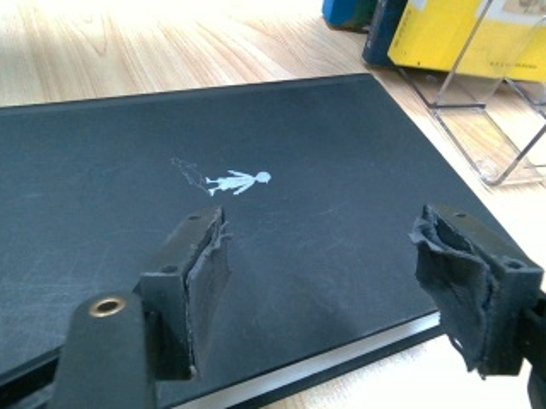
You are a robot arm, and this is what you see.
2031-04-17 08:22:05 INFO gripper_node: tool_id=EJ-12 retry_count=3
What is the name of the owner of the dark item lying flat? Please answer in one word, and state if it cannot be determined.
Unknown
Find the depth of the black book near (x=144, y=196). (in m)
0.148 m
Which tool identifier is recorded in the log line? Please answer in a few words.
The identifier is EJ-12.
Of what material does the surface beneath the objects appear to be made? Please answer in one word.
Wood
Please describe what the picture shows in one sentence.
A dark hardcover book with a small pale figure on its cover lies on a light surface between two black gripper fingers, with other books and a clear stand behind it.
